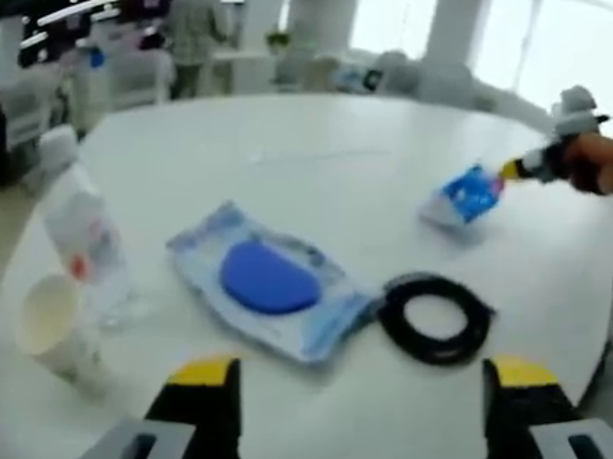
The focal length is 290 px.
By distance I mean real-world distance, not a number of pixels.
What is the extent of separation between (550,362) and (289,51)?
2726 millimetres

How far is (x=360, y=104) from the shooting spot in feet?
3.307

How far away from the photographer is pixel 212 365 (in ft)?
0.330

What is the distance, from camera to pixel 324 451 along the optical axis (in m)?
0.158

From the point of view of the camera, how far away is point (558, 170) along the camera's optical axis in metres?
0.236

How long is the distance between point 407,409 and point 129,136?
77.0 centimetres

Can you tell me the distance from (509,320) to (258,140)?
1.814ft

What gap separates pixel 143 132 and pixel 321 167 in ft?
1.578

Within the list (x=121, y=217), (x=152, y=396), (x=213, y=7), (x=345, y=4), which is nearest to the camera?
(x=152, y=396)

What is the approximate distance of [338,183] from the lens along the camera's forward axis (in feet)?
1.528

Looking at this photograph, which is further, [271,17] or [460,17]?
[271,17]

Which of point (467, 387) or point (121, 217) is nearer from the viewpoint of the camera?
point (467, 387)

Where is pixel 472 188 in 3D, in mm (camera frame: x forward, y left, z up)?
(340, -215, 56)

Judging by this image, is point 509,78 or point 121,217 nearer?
point 121,217

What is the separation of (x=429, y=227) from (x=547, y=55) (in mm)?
2521

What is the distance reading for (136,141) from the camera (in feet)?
1.910

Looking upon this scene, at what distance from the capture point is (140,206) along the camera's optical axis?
0.376 meters

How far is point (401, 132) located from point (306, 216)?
1.751 feet

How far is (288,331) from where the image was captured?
226 mm

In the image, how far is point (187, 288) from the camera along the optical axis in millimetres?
270

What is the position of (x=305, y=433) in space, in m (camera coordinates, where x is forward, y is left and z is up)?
(0.170, 0.007, -0.140)

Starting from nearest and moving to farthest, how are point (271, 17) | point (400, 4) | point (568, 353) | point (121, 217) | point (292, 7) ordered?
point (568, 353) → point (121, 217) → point (400, 4) → point (271, 17) → point (292, 7)

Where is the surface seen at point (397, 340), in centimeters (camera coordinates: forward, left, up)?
(22.7, -7.5, -9.4)
